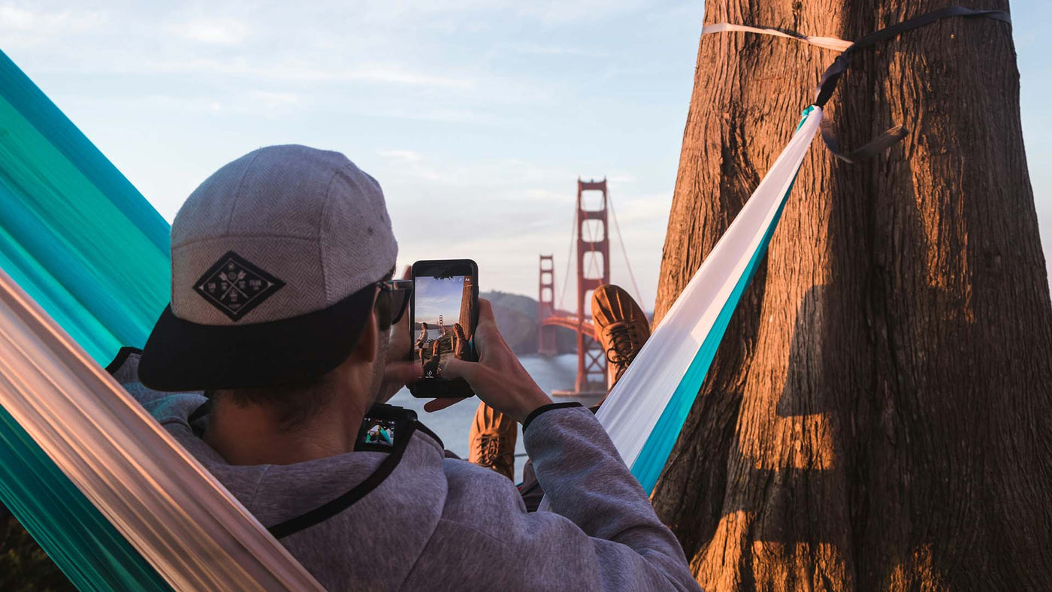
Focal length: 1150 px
The camera's distance to the brown leather shoe seen at (618, 327) comes out to 261.0 centimeters.
The camera's distance to the smartphone seen at (443, 323) comes out to 116.7 centimeters.
The camera's distance to the five-panel cap seen at (270, 271) comes out to 92.1 centimeters.
The camera's distance to pixel (240, 282) comes out to 91.8 centimeters.
The camera's distance to pixel (539, 438) comes out to 109.3 centimeters.
The camera's distance to the cap brim seen at (252, 348) comes out to 91.1 centimeters.
Along the camera's viewing axis, pixel (745, 52) is 230.0 centimeters out.
The distance from the camera to pixel (1049, 350) is 204.2 centimeters.
